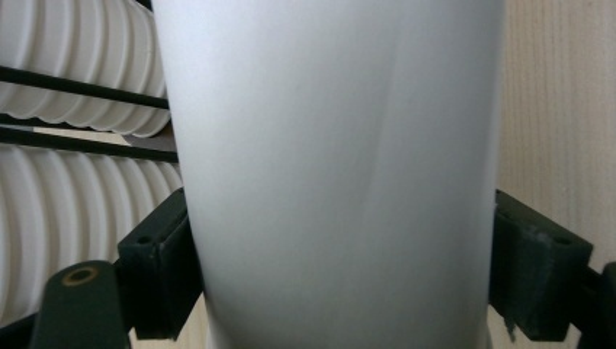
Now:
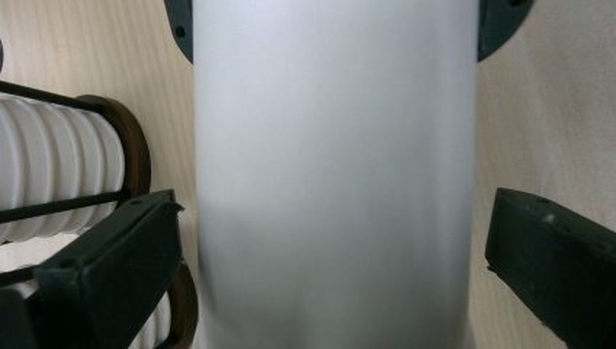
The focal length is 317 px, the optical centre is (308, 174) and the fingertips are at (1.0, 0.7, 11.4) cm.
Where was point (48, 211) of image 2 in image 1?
[113, 97]
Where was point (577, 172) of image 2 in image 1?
out of view
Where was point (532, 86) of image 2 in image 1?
out of view
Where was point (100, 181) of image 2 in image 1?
[163, 84]
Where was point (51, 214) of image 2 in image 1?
[116, 101]
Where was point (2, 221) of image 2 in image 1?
[75, 92]
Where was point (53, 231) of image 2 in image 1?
[110, 125]
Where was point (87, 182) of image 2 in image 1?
[153, 81]
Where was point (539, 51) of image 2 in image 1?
out of view
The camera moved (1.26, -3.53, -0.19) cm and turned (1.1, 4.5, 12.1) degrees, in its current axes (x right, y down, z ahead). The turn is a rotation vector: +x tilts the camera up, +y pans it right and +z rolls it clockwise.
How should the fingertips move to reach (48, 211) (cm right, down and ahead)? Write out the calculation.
In image 1: (113, 97)
Lens distortion: small
Corrected for the turn = (113, 97) rotated by (-1.1, -4.5, -12.1) degrees = (66, 147)
Parallax in y = 147 - 211 = -64 px
Pixels from centre = 147 - 174 = -27 px
Depth = (focal length × move down - pixels from centre × move ahead) / parallax = (317 × (-3.53) - (-27) × (-0.19)) / (-64) = (-1119.01 - 5.13) / (-64) = -1124.14 / (-64) = 17.6 cm
Right of the camera ≈ -14.6 cm
Down from the camera ≈ 2.1 cm
From the fingertips = (right, down, depth) - fingertips = (-14.6, 2.1, 17.6) - (1.0, 0.7, 11.4) = (-15.6, 1.4, 6.2) cm
If I closed now, would that point be between the fingertips? no
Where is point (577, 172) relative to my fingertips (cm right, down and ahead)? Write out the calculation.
In image 1: out of view, so can't triangulate
Estimated depth ≈ 13.1 cm
Right of the camera ≈ 11.3 cm
Down from the camera ≈ -0.1 cm
From the fingertips = (right, down, depth) - fingertips = (11.3, -0.1, 13.1) - (1.0, 0.7, 11.4) = (10.3, -0.8, 1.7) cm
If I closed now, would that point be between the fingertips? no
